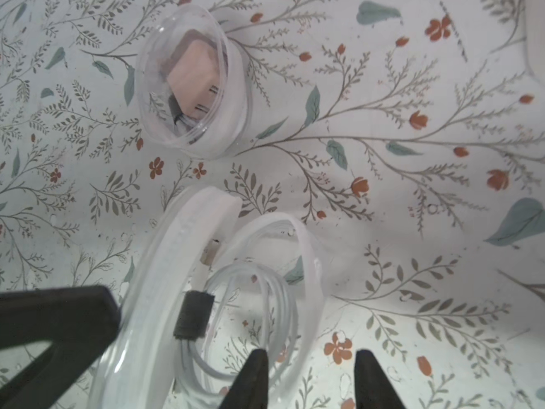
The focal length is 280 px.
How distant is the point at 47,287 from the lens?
0.932 ft

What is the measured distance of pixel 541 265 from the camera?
127 millimetres

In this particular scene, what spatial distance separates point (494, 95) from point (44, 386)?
0.237 meters

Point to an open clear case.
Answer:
[274, 275]

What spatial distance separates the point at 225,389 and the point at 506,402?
156 mm

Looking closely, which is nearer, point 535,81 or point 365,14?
point 535,81

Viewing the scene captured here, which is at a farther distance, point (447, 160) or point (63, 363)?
point (447, 160)

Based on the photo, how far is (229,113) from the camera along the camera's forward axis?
0.670ft

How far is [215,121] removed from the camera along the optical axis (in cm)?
19.6

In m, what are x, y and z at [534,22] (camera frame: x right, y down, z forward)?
(0.149, -0.096, 0.139)

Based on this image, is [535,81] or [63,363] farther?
[535,81]

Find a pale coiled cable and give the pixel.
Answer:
(244, 310)

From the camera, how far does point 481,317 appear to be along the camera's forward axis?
0.440 feet

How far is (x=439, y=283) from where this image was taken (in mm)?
146

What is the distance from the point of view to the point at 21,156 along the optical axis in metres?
0.342

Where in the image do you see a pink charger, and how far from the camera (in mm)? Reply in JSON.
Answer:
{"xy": [192, 76], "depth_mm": 215}

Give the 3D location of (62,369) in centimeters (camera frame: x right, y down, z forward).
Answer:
(-6.3, 4.7, 9.3)

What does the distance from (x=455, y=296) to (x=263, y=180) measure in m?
0.143

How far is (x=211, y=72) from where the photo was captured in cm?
20.6

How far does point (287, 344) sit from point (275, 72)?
0.607ft
